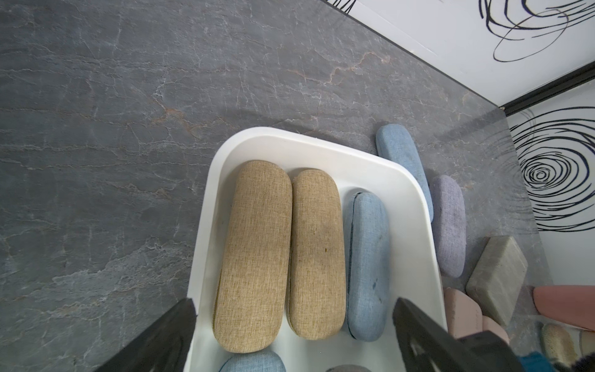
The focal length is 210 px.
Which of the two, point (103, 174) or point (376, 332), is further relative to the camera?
point (376, 332)

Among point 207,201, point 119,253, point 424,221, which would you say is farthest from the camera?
point 424,221

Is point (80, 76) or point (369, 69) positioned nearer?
point (80, 76)

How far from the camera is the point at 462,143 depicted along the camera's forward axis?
0.48 meters

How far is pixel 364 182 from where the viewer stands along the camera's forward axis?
0.26 metres

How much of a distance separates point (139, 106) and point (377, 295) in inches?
12.36

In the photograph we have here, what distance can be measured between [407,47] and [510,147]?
1.337 feet

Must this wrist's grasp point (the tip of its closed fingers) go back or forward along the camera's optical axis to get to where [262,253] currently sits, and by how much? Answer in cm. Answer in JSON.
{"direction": "forward", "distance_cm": 9.1}

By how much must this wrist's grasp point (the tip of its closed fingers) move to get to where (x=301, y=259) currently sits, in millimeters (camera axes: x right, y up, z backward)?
(6, -14, -106)

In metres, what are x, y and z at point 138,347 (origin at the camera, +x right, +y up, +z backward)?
(-0.049, -0.047, -0.064)

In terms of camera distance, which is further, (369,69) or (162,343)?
(369,69)

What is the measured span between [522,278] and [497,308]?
10.9 cm

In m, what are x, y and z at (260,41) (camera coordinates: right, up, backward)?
(-0.051, 0.198, -0.300)

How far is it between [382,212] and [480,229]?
30.0 centimetres

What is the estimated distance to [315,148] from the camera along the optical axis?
0.20 m

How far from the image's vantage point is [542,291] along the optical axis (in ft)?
1.44

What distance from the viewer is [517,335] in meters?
0.38

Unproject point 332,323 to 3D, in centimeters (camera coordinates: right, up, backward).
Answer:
(3.5, -12.2, -19.9)

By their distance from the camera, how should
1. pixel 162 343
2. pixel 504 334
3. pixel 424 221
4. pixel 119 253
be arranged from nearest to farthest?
pixel 162 343 < pixel 119 253 < pixel 424 221 < pixel 504 334

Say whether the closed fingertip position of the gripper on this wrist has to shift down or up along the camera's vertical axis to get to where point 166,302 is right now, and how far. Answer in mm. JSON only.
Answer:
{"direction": "down", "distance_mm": 44}

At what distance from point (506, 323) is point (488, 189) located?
0.875 feet

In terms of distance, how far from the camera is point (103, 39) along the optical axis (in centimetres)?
21.3

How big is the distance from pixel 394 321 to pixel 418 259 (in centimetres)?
18.2

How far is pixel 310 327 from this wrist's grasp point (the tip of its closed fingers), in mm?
119

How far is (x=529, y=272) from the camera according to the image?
1.501 ft

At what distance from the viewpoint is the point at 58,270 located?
0.523 ft

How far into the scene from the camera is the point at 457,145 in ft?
1.52
